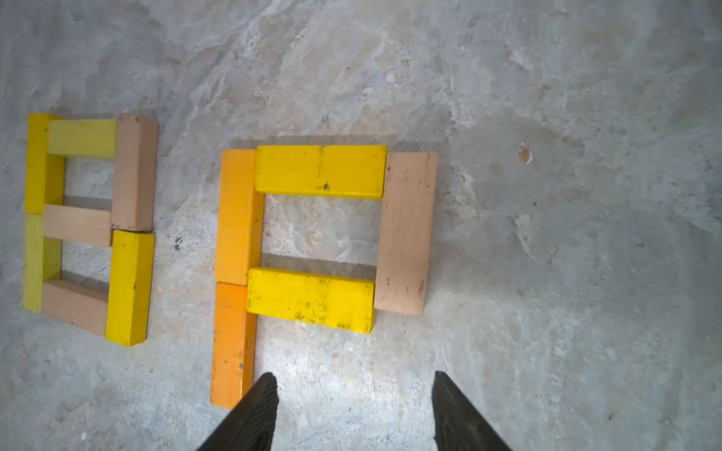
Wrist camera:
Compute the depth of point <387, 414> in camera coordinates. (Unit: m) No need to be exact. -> ~0.17 m
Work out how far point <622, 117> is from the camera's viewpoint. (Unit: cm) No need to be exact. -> ~14 cm
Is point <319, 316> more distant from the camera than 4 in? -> yes
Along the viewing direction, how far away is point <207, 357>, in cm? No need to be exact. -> ~21 cm
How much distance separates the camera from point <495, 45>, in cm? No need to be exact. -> ~15 cm
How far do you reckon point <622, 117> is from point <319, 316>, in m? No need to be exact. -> ~0.20 m
